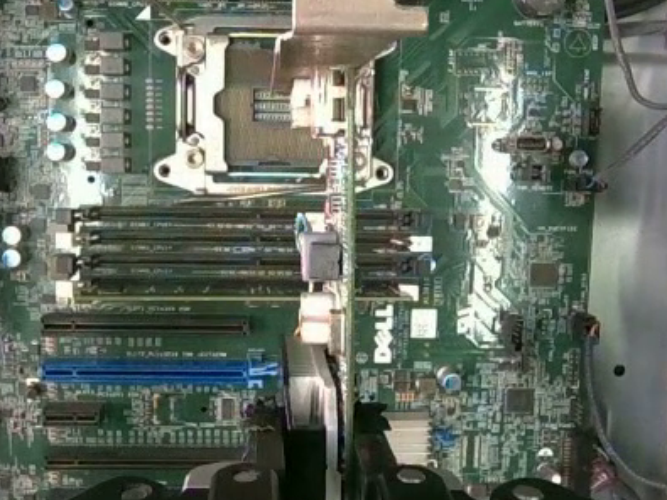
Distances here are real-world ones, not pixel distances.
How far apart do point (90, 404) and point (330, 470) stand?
19.1cm

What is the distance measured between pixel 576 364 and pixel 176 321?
7.16 inches

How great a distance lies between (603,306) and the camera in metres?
0.32

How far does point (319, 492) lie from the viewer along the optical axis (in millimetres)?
134

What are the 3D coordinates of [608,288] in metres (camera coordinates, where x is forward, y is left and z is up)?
(0.322, -0.128, -0.018)

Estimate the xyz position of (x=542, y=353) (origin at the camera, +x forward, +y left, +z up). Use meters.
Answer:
(0.310, -0.094, -0.047)

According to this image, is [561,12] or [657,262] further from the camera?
[657,262]

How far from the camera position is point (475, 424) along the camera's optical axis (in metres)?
0.31

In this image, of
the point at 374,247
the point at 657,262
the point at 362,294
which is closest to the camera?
the point at 362,294

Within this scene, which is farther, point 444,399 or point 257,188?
point 444,399

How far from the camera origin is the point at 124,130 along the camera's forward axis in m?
0.28

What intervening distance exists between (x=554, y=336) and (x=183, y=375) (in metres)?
0.17

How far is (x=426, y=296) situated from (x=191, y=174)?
0.382 ft

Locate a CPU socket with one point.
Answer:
(265, 98)

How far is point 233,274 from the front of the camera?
0.29 m

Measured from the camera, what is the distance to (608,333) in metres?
0.33

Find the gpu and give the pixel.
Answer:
(316, 372)

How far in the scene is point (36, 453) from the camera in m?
0.29

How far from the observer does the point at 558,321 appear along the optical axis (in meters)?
0.31
